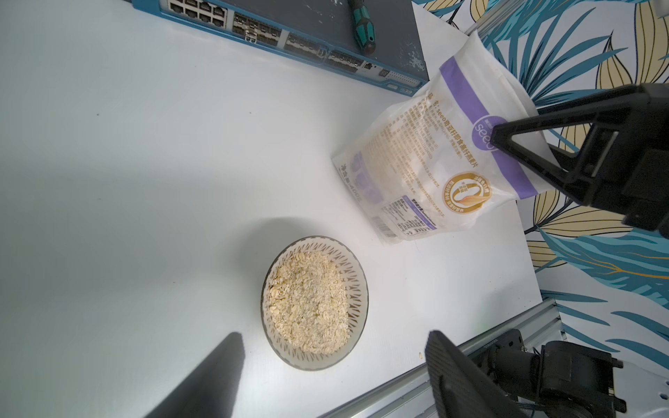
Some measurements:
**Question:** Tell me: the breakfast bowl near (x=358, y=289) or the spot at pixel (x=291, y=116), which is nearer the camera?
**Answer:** The breakfast bowl near (x=358, y=289) is the nearer one.

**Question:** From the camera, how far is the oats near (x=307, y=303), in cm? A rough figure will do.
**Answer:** It's 23 centimetres away.

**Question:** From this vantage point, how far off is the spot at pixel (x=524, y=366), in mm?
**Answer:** Approximately 357 millimetres.

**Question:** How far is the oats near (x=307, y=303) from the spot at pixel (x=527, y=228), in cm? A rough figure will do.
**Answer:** Straight line: 68 centimetres.

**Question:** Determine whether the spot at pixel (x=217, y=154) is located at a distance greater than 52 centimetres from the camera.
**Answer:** No

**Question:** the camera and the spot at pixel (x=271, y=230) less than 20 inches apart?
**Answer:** Yes

